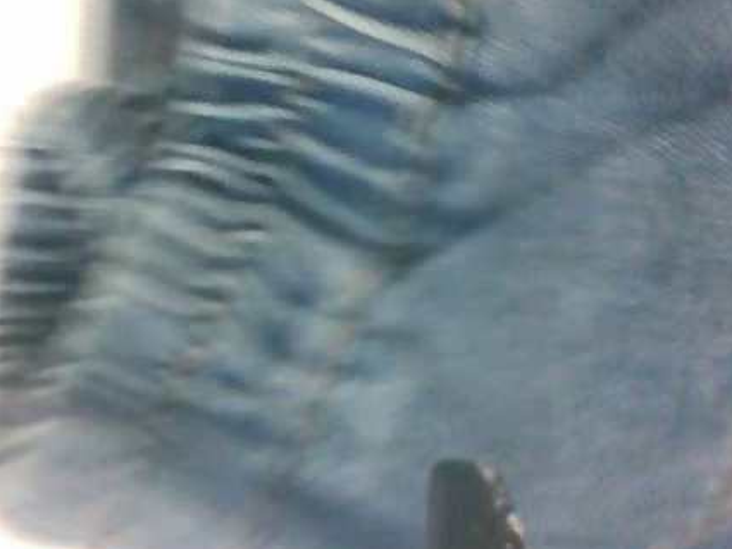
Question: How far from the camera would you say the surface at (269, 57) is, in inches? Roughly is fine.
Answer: approx. 10 in

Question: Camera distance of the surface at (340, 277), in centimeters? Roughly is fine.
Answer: approx. 27 cm

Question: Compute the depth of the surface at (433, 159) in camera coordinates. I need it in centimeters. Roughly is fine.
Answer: approx. 26 cm

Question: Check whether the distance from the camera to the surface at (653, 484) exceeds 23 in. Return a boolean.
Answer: false

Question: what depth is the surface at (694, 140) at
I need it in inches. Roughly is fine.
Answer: approx. 10 in

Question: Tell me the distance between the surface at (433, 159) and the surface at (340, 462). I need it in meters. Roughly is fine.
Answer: approx. 0.08 m

